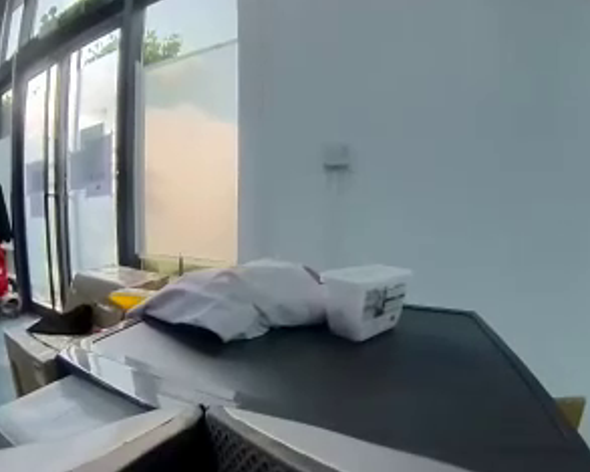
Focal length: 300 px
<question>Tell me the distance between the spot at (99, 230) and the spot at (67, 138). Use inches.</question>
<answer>34.0 in</answer>
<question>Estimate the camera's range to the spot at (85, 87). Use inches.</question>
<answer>72.7 in</answer>
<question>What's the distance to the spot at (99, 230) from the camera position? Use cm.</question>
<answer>187.3 cm</answer>
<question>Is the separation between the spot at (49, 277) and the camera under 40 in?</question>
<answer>No</answer>
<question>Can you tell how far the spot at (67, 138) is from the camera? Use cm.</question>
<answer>192.5 cm</answer>
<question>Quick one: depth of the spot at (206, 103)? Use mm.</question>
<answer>1591 mm</answer>
